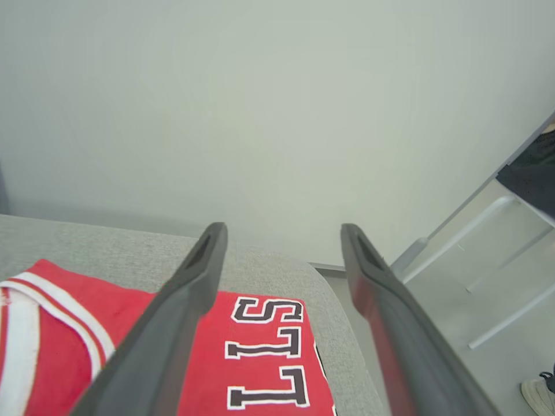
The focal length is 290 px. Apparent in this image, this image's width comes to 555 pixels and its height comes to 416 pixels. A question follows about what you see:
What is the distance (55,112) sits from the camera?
1.351 ft

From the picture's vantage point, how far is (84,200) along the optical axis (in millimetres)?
523

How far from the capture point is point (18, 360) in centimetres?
15.8

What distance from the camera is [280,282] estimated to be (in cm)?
30.1

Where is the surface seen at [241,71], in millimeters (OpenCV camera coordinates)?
(-54, -207, 426)

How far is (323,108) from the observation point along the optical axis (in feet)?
1.626

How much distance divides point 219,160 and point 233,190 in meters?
0.078

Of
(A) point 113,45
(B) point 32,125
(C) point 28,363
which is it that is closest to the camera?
(C) point 28,363

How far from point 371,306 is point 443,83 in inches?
21.63

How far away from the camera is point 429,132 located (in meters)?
0.560

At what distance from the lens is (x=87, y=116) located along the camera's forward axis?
42.5cm

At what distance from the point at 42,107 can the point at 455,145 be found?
74.0 cm

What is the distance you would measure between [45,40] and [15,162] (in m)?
0.218

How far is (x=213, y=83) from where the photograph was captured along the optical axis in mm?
429

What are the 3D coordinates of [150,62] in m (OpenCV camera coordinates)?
(-0.180, -0.206, 0.393)

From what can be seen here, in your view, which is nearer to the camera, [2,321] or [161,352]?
[161,352]

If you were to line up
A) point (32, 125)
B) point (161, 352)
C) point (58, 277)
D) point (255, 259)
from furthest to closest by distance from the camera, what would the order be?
point (32, 125) > point (255, 259) > point (58, 277) > point (161, 352)

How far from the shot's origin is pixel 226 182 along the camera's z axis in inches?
21.98

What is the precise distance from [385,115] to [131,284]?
1.632ft

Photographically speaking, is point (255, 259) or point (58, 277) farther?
point (255, 259)

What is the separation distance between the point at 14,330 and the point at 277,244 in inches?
22.30

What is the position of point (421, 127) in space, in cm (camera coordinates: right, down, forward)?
(27.9, -15.5, 55.2)

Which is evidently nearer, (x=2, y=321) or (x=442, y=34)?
(x=2, y=321)
